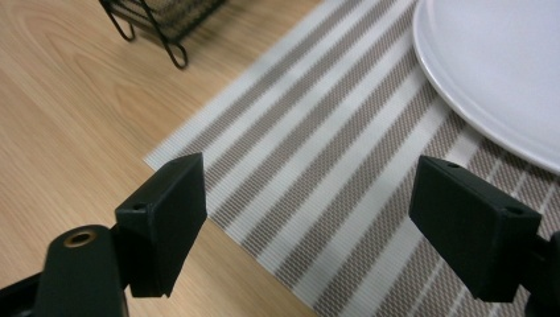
What's the range from the camera to the spot at (491, 91), in cm?
17.2
Tell me by how much the spot at (163, 98) is farther from the camera than the spot at (311, 140). (in cm)
2.8
Is the spot at (431, 178) in front of the spot at (528, 238), as seen from the camera? Return a boolean.
False
Checking: how far is the spot at (311, 140) from the spot at (284, 264), in cm?
7.3
